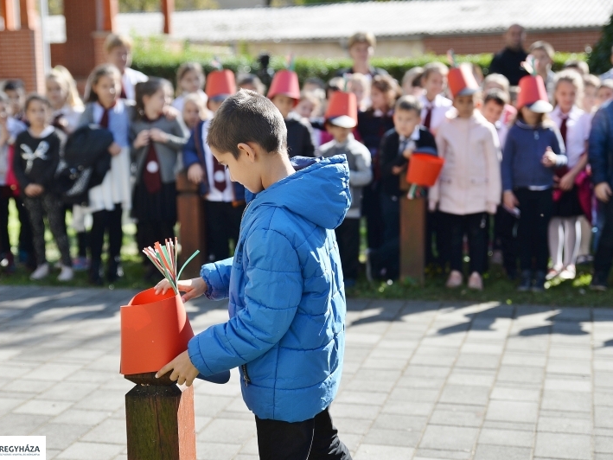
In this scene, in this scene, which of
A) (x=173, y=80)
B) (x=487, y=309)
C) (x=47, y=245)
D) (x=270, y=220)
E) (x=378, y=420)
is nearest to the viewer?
(x=270, y=220)

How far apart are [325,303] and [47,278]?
5.77 metres

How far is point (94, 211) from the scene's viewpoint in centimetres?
777

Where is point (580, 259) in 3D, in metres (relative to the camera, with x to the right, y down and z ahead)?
(2.72, 0.30, 8.31)

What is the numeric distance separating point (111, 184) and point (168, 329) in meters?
5.39

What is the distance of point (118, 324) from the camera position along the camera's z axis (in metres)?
6.40

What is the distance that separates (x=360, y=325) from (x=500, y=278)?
2.05m

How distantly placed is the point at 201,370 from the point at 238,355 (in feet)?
0.41

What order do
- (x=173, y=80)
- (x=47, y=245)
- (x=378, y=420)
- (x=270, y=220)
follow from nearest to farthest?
(x=270, y=220)
(x=378, y=420)
(x=47, y=245)
(x=173, y=80)

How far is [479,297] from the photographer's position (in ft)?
23.3

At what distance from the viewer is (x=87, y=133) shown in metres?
7.59

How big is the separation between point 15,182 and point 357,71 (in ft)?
13.6

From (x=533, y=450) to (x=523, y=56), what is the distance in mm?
7928

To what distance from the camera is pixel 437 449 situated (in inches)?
160

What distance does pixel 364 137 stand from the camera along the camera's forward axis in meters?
8.41

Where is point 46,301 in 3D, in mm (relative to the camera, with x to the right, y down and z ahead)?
(-2223, 609, 7149)

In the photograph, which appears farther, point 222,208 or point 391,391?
point 222,208

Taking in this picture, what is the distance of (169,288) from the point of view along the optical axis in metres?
2.78

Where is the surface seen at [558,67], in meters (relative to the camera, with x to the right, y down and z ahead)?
(7.16, -4.63, 23.82)

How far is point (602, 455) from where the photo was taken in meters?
3.95

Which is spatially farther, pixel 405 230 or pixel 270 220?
pixel 405 230

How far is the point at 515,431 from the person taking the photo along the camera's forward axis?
13.9 ft

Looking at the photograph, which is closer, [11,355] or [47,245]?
[11,355]
